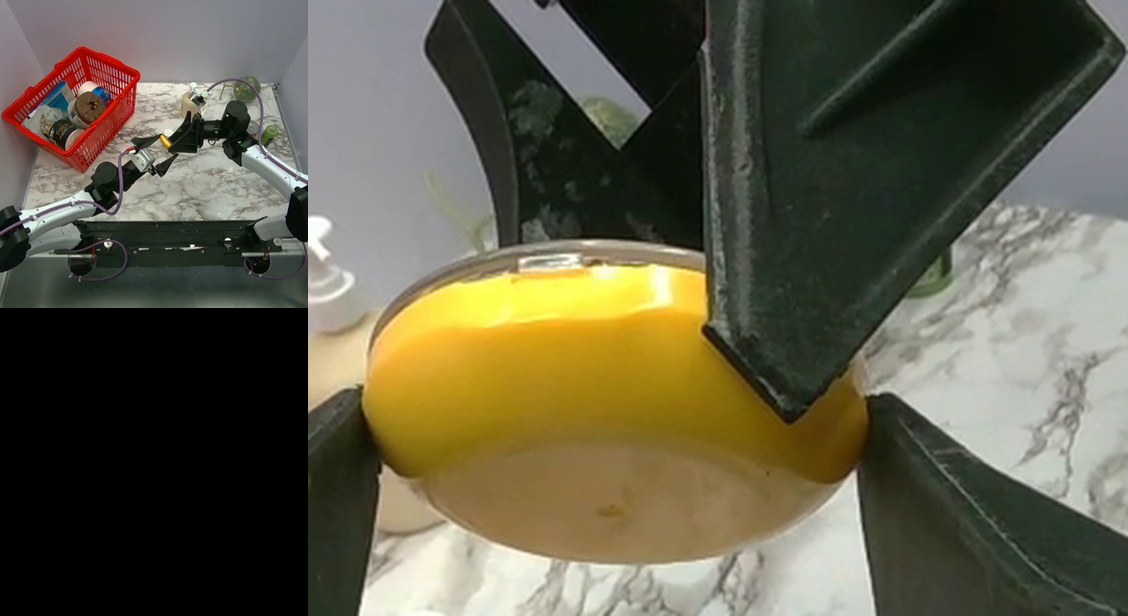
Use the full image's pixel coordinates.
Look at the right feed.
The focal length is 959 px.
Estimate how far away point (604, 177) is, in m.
0.210
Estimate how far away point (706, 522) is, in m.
0.135
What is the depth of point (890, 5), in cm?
13.9
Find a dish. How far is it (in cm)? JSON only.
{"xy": [611, 438], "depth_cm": 11.6}
